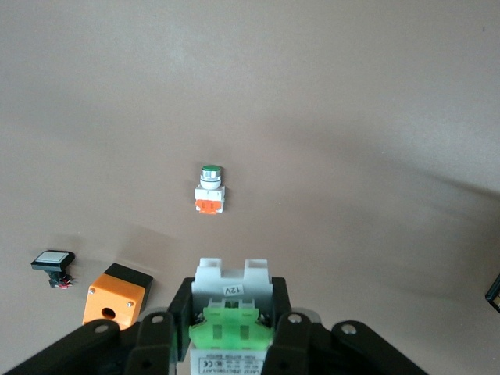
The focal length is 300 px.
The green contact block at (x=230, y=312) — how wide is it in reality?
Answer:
That'd be about 1.9 cm.
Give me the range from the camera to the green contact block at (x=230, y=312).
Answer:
The depth is 13.4 cm.
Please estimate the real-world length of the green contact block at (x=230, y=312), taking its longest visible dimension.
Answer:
Roughly 3.4 cm at its longest.
